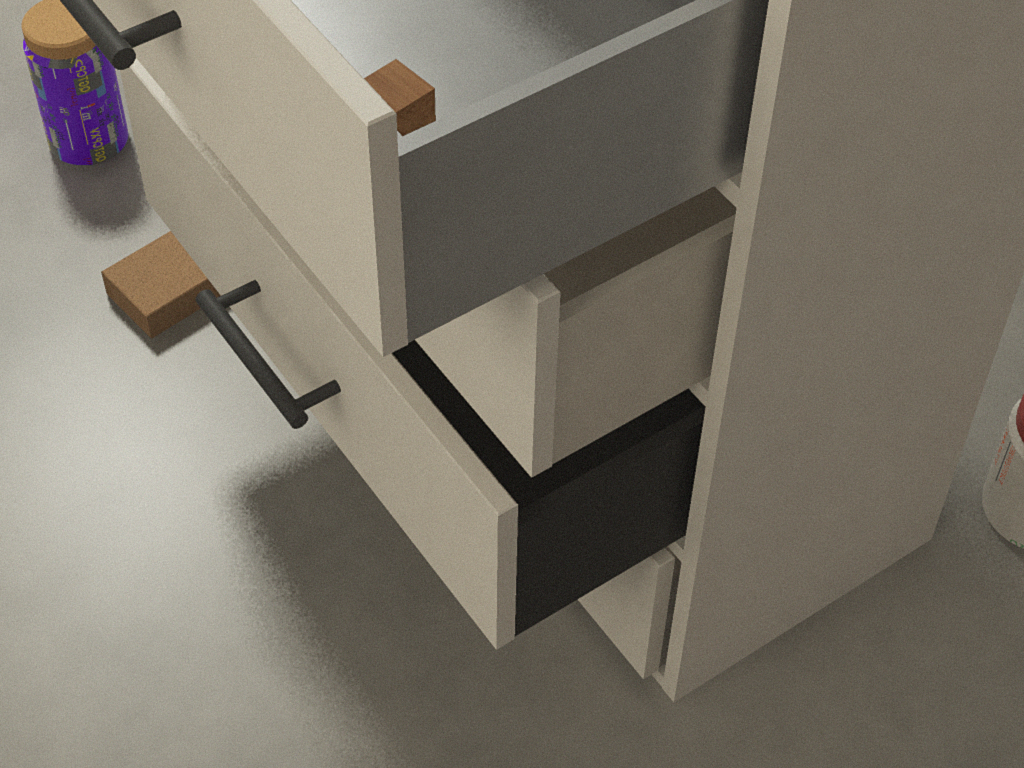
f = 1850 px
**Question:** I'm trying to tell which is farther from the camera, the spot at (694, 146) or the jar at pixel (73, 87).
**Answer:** That's the jar at pixel (73, 87).

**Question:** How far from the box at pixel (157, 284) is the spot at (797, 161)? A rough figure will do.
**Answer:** 658 mm

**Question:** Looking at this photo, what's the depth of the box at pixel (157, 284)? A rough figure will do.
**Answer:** It's roughly 1339 mm from the lens.

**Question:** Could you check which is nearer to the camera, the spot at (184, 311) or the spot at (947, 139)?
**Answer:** The closer one is the spot at (947, 139).

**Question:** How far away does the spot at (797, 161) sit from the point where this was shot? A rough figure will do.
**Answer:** It's about 804 mm away.

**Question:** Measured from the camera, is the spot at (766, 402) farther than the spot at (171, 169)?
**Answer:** no

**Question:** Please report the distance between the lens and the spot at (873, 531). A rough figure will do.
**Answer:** About 1167 mm from the camera.

